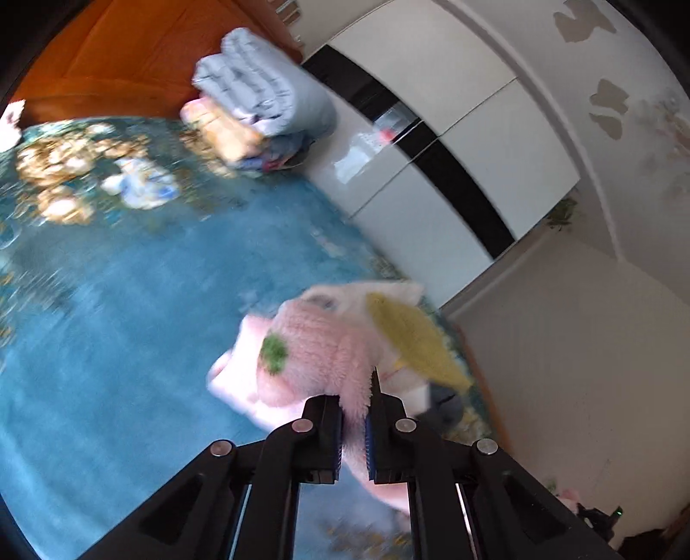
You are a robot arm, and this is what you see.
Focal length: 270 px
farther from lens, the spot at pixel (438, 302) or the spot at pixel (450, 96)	the spot at pixel (438, 302)
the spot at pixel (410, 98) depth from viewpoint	1.40 m
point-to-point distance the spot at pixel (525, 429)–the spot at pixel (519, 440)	0.11 m
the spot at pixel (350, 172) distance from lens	1.71 m
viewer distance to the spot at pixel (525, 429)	1.76 m
